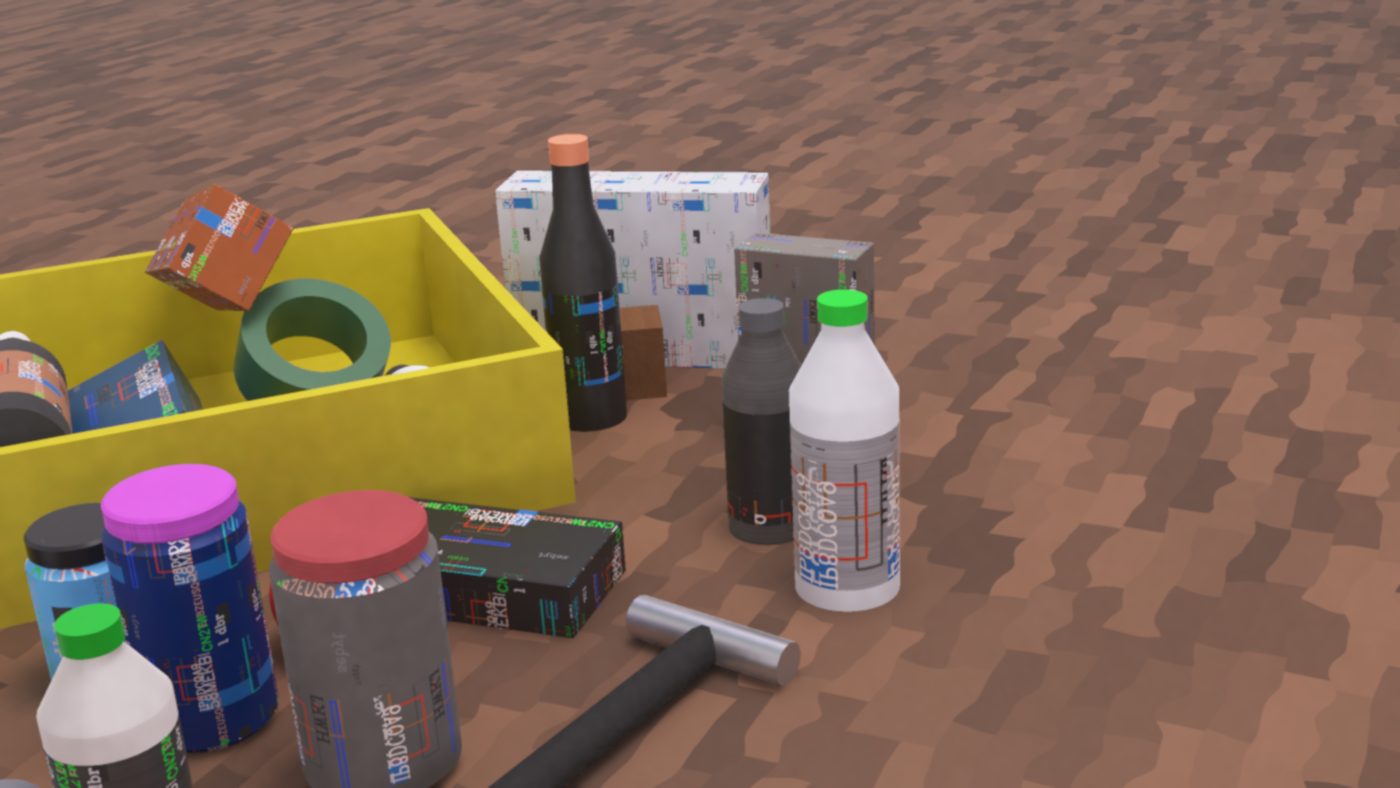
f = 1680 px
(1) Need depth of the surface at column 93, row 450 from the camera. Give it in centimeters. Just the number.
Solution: 107.8
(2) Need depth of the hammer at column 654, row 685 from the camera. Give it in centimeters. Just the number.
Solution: 95.3
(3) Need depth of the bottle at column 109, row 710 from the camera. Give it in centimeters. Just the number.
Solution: 78.9
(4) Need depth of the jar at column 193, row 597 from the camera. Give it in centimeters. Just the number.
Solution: 91.1
